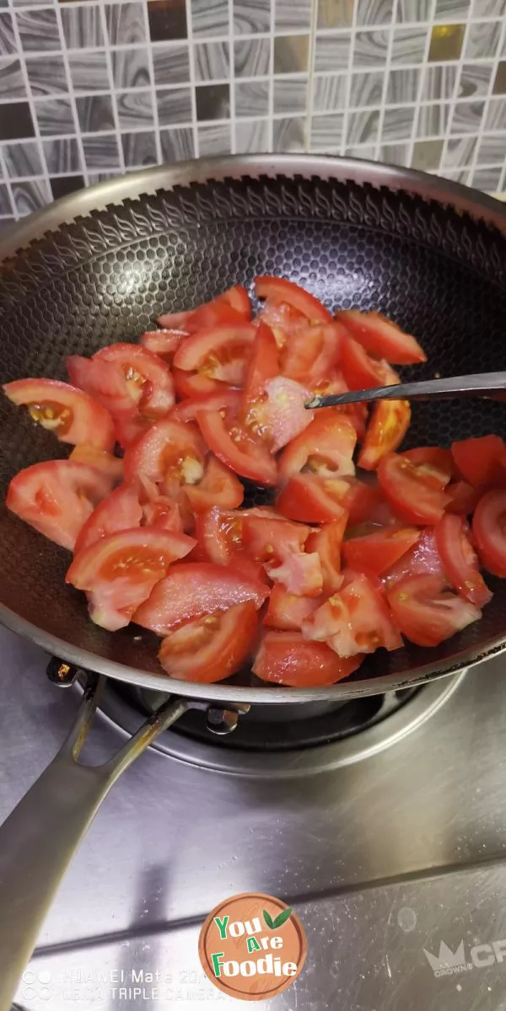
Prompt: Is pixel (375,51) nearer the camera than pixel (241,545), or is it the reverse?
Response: pixel (241,545)

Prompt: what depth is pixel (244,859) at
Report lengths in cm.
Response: 50.1

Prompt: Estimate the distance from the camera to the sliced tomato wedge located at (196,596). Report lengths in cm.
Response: 52.3

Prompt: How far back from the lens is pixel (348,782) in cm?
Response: 52.4

